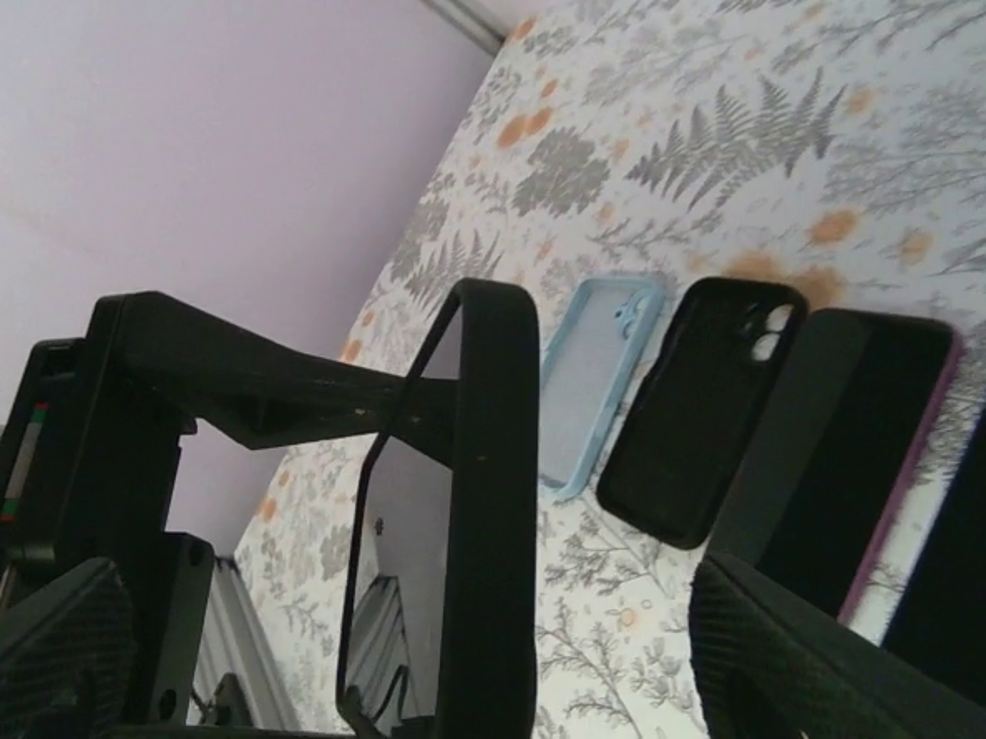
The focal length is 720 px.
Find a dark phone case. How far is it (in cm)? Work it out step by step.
Position in the image: (679, 447)
Edges: (642, 530), (753, 283)
Size in pixels = sqrt((753 - 642)^2 + (530 - 283)^2) = 271 px
Actual size: about 15.1 cm
Distance = focal length * actual size / size in pixels = 720 * 15.1 / 271 = 40.1 cm
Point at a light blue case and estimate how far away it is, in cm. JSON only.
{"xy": [616, 306], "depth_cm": 48.4}
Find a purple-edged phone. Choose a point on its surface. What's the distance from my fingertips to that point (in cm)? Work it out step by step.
Where the fingertips would meet: at (415, 600), depth: about 9.5 cm
Purple-edged phone: at (820, 482), depth: about 32.2 cm
Ahead = object depth - fingertip depth = 32.2 - 9.5 = 22.7 cm
Right of the fingertips: about 18.9 cm
Down from the fingertips: about 2.8 cm
Total distance = sqrt(ahead^2 + right^2 + down^2) = sqrt(22.7^2 + 18.9^2 + 2.8^2) = 29.7 cm
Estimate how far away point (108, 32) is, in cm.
71.0
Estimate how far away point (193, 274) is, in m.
0.80
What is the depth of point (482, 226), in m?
0.69
